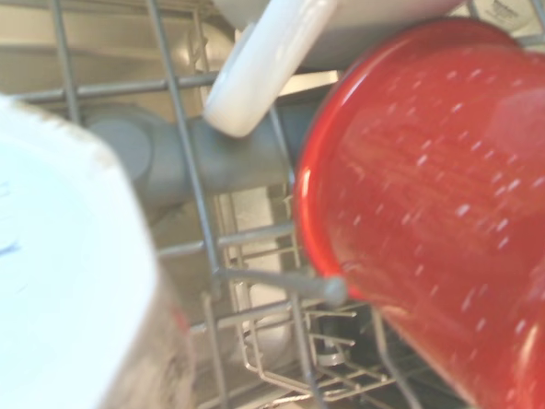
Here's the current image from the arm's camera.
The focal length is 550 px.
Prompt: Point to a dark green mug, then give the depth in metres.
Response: I can't tell, because I don't see any dark green mug.

Prompt: The spot at pixel 54,298 — depth (metres)?
Response: 0.072 metres

Prompt: What's the distance to the mug near 444,219 from the camera position (metres)?
Response: 0.114 metres

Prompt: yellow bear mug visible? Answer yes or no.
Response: no

